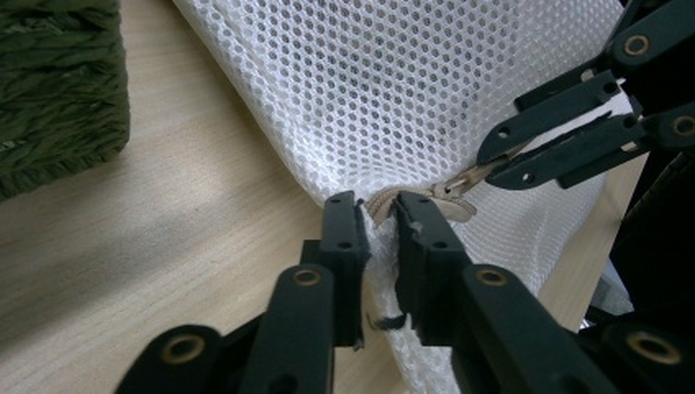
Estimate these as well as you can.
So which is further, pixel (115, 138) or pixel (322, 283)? pixel (115, 138)
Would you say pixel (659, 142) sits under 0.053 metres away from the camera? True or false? False
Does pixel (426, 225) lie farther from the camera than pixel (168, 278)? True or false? False
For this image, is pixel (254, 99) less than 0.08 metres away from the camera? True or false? False
